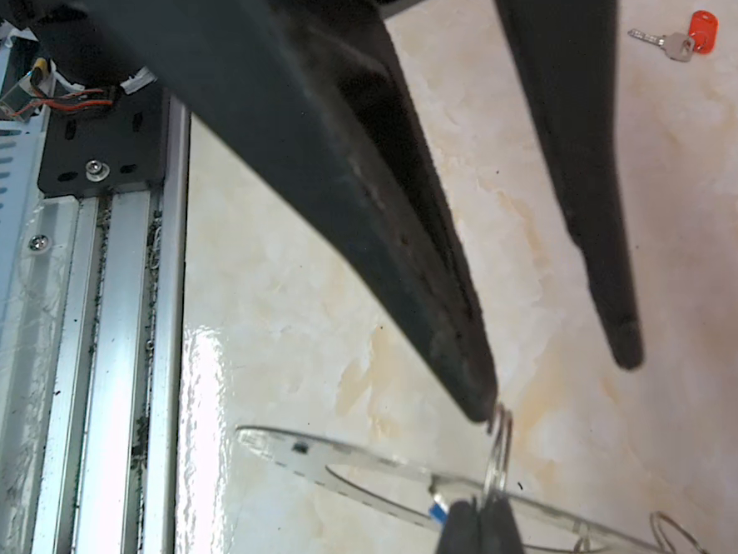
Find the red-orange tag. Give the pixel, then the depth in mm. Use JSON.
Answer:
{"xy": [706, 28], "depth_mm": 398}

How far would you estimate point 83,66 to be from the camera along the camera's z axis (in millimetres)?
384

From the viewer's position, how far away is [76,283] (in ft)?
1.199

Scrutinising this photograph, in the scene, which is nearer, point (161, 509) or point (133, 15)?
point (133, 15)

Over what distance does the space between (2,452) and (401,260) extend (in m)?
0.319

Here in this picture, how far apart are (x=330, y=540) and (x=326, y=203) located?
253mm

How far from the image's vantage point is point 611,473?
29.0 centimetres

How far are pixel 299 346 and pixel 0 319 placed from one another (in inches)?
6.51

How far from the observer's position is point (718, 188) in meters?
0.348

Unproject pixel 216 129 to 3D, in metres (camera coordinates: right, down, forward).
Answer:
(-0.019, -0.018, 0.077)

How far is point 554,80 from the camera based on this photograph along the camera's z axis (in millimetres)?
63

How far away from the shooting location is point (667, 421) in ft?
0.972

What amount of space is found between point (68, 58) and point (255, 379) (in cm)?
22.3

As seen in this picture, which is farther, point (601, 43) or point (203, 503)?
point (203, 503)

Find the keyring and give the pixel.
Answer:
(373,463)

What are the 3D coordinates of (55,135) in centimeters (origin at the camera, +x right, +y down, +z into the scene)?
(-19.6, -8.9, 40.0)

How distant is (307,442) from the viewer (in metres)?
0.312

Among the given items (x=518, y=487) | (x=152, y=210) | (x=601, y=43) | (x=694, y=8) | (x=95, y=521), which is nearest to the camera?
(x=601, y=43)

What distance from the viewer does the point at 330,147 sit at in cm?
7.5
